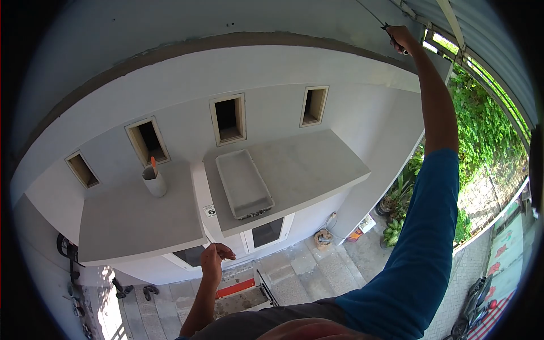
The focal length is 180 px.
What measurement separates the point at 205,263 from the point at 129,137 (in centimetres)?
58.9

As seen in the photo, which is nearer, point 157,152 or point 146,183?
point 146,183

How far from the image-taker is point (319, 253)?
2.506 m

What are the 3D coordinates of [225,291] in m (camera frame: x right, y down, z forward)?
(-0.298, 0.721, 0.805)

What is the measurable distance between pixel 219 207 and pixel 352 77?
0.617m

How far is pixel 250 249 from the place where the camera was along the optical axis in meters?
1.977

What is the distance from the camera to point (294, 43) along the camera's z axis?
0.584m

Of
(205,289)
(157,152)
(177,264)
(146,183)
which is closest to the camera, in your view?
(205,289)

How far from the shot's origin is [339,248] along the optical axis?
2585mm

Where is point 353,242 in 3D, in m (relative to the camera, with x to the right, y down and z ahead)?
(1.375, 1.317, 2.696)

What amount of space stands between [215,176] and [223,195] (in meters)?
0.107

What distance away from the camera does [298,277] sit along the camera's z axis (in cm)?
223.0

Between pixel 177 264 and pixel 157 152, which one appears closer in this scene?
pixel 157 152

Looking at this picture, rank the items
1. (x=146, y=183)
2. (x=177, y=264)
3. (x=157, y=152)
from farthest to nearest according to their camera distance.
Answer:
(x=177, y=264), (x=157, y=152), (x=146, y=183)

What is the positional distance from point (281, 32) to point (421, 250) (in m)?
0.790

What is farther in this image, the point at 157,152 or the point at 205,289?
the point at 157,152

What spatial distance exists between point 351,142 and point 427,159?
1.066 m

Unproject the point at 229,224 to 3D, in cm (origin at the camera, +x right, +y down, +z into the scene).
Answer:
(-16.8, 20.0, 58.2)

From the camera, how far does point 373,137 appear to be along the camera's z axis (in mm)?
1349

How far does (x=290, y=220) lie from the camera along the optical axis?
1840mm

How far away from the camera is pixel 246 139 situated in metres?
0.853

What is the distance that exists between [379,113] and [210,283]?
1.467m

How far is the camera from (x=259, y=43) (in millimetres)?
539
